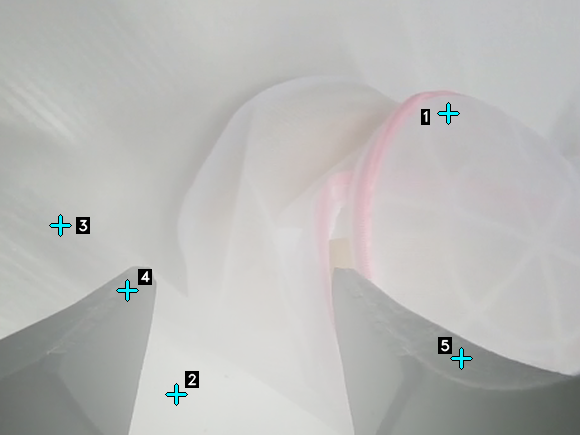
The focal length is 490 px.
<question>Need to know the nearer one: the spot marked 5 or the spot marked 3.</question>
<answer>The spot marked 5.</answer>
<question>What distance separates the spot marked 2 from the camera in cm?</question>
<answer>26.2 centimeters.</answer>
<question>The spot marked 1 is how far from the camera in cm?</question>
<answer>21.4 centimeters.</answer>
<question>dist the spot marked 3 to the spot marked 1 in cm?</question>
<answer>16.6 centimeters.</answer>
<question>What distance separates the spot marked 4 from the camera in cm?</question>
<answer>12.3 centimeters.</answer>
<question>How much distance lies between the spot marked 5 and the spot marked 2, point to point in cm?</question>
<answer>21.4 centimeters.</answer>
